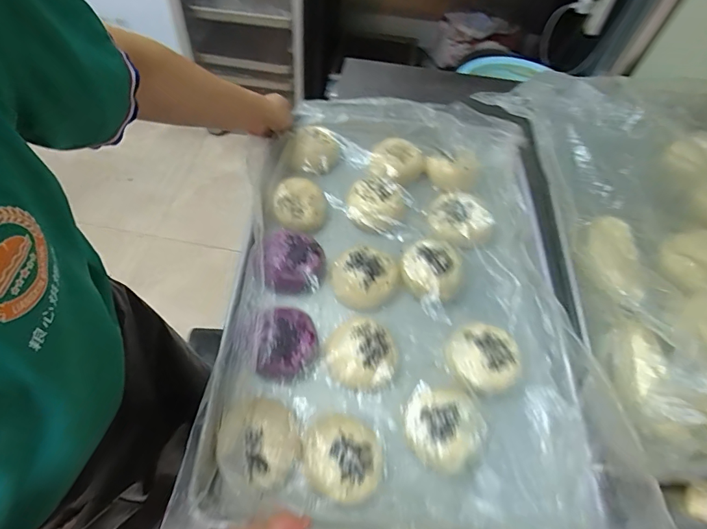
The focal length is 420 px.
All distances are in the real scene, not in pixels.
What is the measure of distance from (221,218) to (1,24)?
1.619 m

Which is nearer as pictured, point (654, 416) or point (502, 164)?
point (654, 416)

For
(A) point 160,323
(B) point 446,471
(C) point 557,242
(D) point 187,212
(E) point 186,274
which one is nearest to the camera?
(B) point 446,471

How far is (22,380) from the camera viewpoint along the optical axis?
20.5 centimetres

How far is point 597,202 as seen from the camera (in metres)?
0.688

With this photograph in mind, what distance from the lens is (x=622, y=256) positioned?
0.615 metres

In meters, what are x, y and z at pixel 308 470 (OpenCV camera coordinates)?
(-0.047, 0.211, 0.431)

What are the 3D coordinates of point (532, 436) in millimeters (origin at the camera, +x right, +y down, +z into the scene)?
(193, 188, 482)

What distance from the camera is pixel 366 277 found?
55.5cm

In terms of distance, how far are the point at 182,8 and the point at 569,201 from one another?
1609 mm

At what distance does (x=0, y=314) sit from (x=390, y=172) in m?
0.547

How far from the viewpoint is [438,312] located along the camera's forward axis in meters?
0.550

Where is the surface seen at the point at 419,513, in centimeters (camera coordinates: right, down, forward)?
(6.6, 25.4, 44.1)

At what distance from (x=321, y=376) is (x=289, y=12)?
4.971 ft

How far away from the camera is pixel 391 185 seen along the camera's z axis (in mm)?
649

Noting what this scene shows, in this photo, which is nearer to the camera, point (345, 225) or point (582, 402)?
point (582, 402)

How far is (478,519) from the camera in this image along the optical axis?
0.441 meters

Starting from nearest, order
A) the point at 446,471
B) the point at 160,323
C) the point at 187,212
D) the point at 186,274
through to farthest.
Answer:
the point at 446,471 → the point at 160,323 → the point at 186,274 → the point at 187,212

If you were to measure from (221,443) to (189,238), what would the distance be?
4.639 ft

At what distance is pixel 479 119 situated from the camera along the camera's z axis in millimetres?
746

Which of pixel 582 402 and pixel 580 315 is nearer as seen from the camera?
pixel 582 402

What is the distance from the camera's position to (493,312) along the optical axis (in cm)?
55.1

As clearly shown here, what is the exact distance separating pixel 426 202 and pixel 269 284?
275 mm
